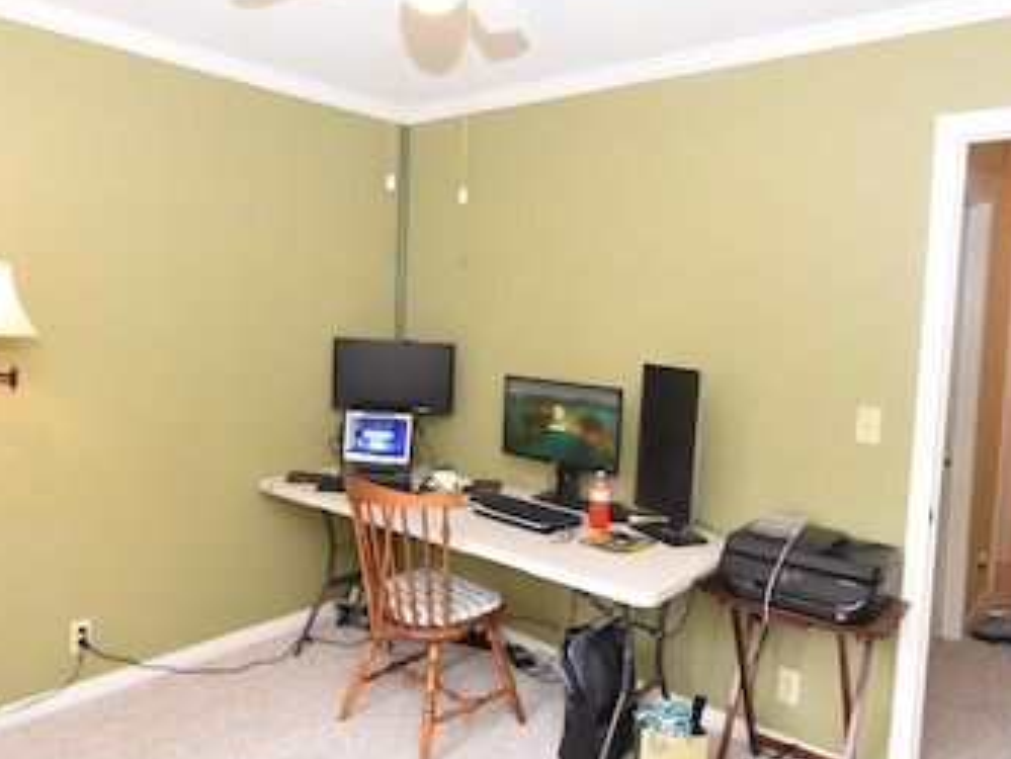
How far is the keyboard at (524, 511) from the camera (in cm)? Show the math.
Edges: (469, 500), (580, 524)
Physical size ≈ 39.7 cm
Apparent size = √((580 − 469)² + (524 − 500)²) = 114 px
Focal length ≈ 820 px
Depth = focal length × physical size / apparent size = 820 × 39.7 / 114 = 285.6 cm
